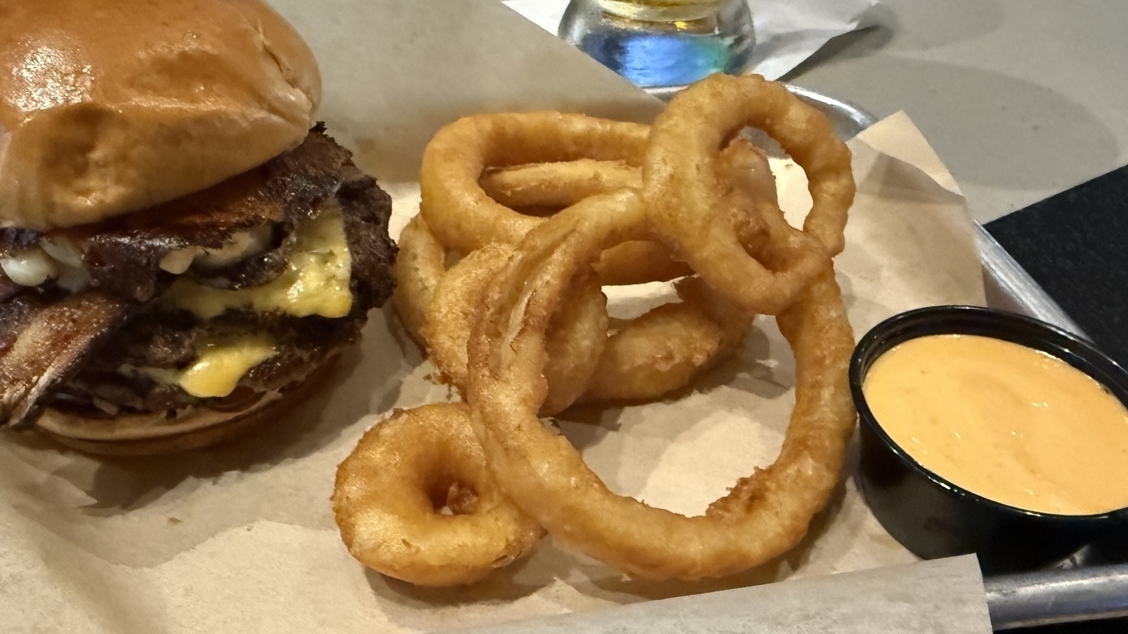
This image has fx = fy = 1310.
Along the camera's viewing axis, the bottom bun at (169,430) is 32.9 cm out.
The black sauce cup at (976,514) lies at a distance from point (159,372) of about 19.6 cm.
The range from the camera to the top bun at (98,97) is 31.3 cm.
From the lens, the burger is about 32.1 cm away.
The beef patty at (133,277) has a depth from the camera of 31.4 cm.
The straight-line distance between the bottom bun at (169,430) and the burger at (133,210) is 5.6 cm.
